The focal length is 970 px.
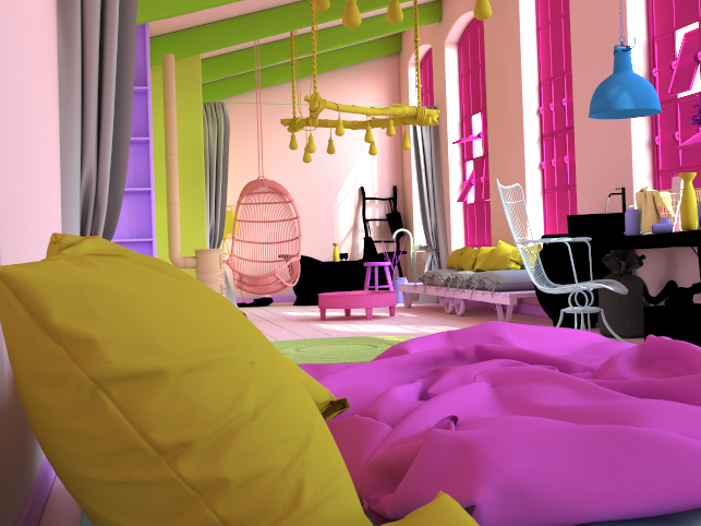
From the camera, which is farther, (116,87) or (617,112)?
(617,112)

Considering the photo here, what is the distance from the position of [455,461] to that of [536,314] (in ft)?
28.6

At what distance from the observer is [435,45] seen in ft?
43.8

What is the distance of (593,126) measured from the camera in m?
8.88

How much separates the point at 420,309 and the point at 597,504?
1028cm

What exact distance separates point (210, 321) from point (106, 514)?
33 cm

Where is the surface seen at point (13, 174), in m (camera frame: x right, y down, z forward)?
(-0.90, -0.24, 2.60)

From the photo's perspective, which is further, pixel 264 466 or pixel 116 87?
pixel 116 87

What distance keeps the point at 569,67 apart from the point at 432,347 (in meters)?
7.32

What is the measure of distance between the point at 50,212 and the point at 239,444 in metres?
2.56

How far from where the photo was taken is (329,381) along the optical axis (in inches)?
102

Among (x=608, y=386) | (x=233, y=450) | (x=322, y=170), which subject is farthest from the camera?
(x=322, y=170)

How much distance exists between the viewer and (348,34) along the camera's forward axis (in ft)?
41.8

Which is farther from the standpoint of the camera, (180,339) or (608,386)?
(608,386)

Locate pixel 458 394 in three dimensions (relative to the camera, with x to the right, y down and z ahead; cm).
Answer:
(26, 31, 231)

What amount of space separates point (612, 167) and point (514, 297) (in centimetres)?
148

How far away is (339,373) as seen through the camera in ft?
8.64

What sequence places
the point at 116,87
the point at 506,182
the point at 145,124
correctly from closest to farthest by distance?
the point at 116,87
the point at 145,124
the point at 506,182

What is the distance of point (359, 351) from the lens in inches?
265

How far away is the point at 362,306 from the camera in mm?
10411

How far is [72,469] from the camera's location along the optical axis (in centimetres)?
145

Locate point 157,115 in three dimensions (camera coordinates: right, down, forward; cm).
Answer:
(-223, -171, 1118)

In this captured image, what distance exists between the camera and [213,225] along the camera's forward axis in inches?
498
